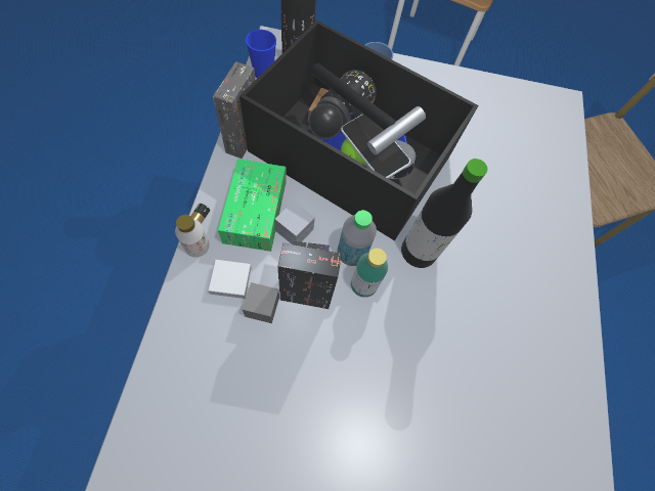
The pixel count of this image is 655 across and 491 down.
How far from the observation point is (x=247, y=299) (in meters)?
0.755

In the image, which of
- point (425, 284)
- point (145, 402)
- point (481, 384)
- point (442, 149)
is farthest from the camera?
point (442, 149)

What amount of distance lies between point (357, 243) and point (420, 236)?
0.114 metres

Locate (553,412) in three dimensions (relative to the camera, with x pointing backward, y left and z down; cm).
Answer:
(-76.6, -40.7, 30.2)

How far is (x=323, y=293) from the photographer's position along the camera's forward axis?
0.728m

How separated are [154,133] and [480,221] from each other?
1.729 metres

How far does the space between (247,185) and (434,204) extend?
1.205 ft

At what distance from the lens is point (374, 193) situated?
789mm

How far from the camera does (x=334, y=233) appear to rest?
2.884 feet

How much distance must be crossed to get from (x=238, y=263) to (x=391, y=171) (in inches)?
13.27

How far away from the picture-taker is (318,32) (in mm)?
902

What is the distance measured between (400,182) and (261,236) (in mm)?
343

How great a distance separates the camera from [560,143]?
1025 millimetres

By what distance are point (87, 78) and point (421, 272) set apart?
7.063ft

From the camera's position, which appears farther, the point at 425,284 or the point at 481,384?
the point at 425,284

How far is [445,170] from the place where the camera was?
0.966 m

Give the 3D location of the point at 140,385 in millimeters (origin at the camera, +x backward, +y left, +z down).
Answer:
(-732, 322, 241)

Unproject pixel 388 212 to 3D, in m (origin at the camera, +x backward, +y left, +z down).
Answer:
(-0.810, -0.116, -0.063)

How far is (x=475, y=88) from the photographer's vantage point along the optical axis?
107.7cm

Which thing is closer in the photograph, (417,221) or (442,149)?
(417,221)

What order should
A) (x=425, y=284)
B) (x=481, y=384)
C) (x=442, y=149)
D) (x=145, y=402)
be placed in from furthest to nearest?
(x=442, y=149) → (x=425, y=284) → (x=481, y=384) → (x=145, y=402)

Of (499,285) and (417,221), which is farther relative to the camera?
(499,285)

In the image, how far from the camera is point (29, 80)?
215.2 centimetres
